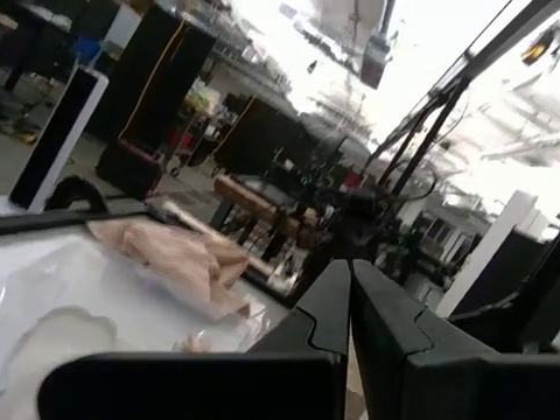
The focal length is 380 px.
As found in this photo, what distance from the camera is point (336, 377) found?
0.036m

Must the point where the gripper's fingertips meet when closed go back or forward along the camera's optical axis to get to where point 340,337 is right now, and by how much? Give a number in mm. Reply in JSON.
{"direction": "back", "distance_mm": 45}

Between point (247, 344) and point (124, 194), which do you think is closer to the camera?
point (247, 344)

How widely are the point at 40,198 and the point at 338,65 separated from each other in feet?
12.116

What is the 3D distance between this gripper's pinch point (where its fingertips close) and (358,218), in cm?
50.8

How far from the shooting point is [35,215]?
543 millimetres

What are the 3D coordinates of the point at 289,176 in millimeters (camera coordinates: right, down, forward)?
(94, -285, 3265)

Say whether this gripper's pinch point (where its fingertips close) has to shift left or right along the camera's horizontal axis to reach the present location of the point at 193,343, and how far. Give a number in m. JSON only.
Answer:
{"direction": "left", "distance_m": 0.101}

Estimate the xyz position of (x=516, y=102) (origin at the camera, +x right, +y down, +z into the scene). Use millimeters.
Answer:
(2531, -1159, 3798)

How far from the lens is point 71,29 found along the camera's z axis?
4.130m

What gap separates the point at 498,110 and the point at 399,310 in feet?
15.978

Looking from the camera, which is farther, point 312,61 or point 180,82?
point 312,61

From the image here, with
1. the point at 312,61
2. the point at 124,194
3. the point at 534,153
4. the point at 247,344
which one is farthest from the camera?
the point at 312,61

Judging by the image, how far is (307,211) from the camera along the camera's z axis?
2.062 m

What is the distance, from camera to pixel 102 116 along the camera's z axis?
12.676 feet

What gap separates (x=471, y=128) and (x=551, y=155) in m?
0.940

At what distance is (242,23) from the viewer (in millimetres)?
4910

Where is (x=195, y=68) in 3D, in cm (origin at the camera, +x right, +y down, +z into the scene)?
(-79.3, -134.9, 369.3)

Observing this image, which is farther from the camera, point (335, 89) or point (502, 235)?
point (335, 89)

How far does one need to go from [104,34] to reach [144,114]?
5.172 ft

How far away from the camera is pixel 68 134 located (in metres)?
2.285

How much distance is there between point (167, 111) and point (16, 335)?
11.957ft

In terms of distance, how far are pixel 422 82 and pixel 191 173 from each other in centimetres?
311.3

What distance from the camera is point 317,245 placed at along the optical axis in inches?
23.94

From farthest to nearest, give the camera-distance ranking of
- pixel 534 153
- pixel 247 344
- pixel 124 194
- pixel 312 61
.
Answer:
1. pixel 312 61
2. pixel 534 153
3. pixel 124 194
4. pixel 247 344

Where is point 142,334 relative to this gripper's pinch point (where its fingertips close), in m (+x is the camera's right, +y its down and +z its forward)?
(-0.175, 0.121, 0.335)

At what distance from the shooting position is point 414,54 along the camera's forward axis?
4.174 meters
